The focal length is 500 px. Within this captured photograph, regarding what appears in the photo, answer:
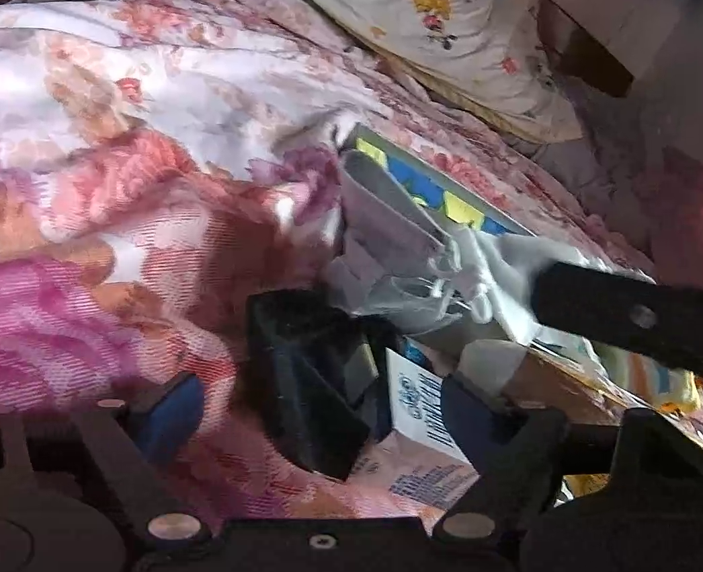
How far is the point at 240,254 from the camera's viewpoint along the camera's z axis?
24.1 centimetres

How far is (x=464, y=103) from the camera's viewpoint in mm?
1101

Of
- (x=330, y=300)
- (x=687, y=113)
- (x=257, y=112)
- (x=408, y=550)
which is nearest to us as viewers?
(x=408, y=550)

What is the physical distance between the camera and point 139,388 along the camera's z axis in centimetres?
15.4

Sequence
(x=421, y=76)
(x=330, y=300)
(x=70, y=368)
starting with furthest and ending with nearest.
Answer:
(x=421, y=76) → (x=330, y=300) → (x=70, y=368)

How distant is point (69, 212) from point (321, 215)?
0.573 feet

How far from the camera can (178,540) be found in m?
0.057

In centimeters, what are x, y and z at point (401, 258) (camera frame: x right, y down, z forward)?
(2.1, -1.1, 21.4)

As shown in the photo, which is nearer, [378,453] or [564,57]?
[378,453]

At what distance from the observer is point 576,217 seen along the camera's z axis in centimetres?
108.7

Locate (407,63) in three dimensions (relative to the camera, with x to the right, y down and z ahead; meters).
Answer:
(0.130, -0.496, 1.050)

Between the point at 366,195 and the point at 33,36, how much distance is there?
0.212 meters

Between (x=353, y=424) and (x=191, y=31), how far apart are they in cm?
49.8

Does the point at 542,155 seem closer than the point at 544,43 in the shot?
Yes

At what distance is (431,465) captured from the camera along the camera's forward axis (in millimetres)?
192

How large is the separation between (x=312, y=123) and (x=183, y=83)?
154 millimetres

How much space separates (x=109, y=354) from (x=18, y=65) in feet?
0.557

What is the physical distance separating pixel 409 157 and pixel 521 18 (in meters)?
0.969

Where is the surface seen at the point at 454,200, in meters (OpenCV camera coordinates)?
(0.112, -0.091, 0.533)

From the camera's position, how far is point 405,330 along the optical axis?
229mm

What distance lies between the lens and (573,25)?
1.631m

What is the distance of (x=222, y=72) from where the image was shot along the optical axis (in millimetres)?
456

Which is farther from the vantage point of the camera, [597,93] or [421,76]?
[597,93]
